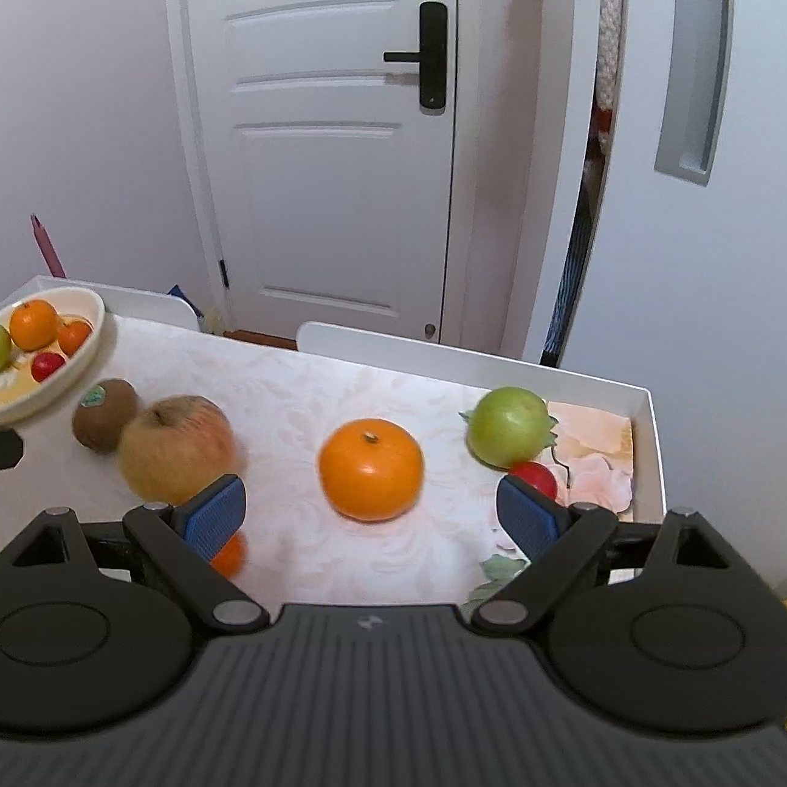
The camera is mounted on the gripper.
Prompt: If the green fruit at [512, 423] and the big orange at [370, 465] were both pushed rightward across the camera's view, which of the green fruit at [512, 423] or the big orange at [370, 465] would be in the lead?
Response: The green fruit.

Prompt: If the photo is flipped horizontally, on which side of the big orange at [370, 465] would the green fruit at [512, 423] appear: right or left?
Response: Left.

Prompt: Which vertical edge of the frame is not the closest one to the bowl at [73, 302], left or right?
Response: Right.

Prompt: Sharing only one half of the picture, left or right, which half would mostly leave out the bowl at [73, 302]?
Response: Right.

